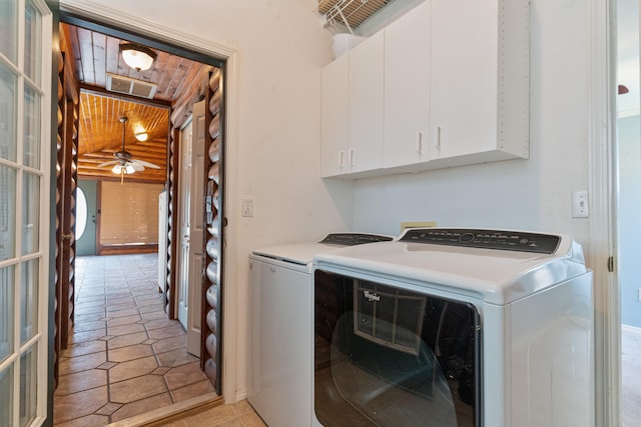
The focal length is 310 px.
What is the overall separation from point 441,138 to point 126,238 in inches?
394

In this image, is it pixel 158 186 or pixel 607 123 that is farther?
pixel 158 186

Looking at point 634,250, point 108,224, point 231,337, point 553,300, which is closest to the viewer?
point 553,300

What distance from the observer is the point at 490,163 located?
1.62m

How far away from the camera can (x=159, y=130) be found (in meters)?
5.96

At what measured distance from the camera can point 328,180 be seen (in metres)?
2.29

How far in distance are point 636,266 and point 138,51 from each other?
182 inches

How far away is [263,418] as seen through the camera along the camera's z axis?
168 cm

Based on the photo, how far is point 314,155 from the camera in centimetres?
224

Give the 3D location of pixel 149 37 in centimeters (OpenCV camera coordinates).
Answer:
(-88, -91, 163)

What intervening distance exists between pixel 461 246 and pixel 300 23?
182 centimetres

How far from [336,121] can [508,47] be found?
1.05m

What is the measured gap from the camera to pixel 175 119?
129 inches

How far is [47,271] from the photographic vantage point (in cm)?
131

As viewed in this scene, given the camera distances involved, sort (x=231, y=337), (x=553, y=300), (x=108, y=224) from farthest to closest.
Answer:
(x=108, y=224) > (x=231, y=337) > (x=553, y=300)

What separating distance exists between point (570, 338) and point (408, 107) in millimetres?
1205

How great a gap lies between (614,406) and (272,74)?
236 centimetres

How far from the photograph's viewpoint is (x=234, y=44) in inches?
74.2

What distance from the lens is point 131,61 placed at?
2.30 metres

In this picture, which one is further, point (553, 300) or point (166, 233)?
point (166, 233)

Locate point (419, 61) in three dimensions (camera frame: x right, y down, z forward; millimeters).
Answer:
(502, -774, 1602)

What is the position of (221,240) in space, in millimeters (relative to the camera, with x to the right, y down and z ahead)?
(-591, 162, 1885)
